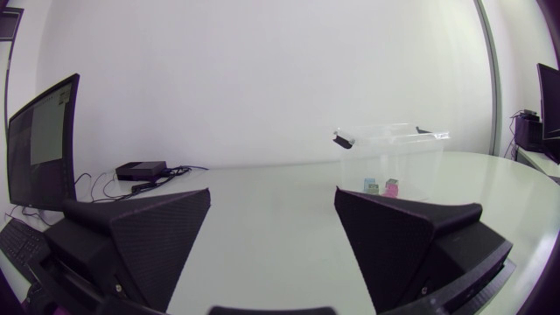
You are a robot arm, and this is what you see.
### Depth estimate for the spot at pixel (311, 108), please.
76.8 centimetres

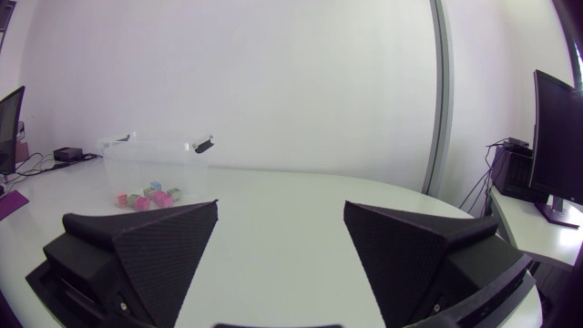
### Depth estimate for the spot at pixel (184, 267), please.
6.6 centimetres

